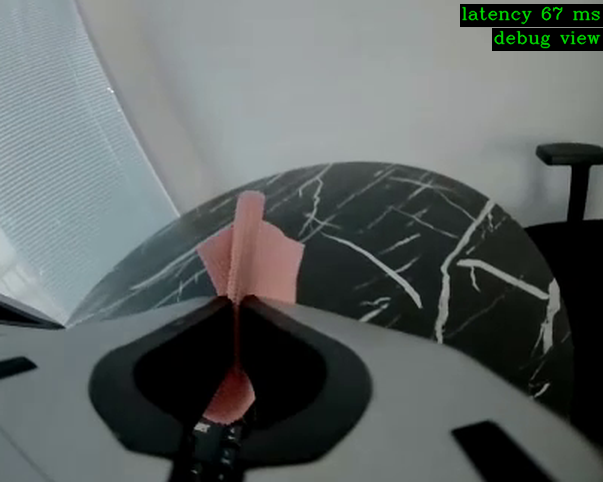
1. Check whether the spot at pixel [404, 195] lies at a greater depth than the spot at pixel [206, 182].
no
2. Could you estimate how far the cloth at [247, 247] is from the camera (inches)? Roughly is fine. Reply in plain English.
4 in, roughly.
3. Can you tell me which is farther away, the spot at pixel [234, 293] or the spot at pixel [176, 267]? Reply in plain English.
The spot at pixel [176, 267], it's more distant.
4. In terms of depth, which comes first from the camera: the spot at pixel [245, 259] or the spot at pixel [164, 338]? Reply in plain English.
Should be the spot at pixel [164, 338].
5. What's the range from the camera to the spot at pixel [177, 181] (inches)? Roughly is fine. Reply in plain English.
I'd say 46 in.
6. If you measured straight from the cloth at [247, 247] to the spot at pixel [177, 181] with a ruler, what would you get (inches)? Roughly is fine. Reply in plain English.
About 51 in.
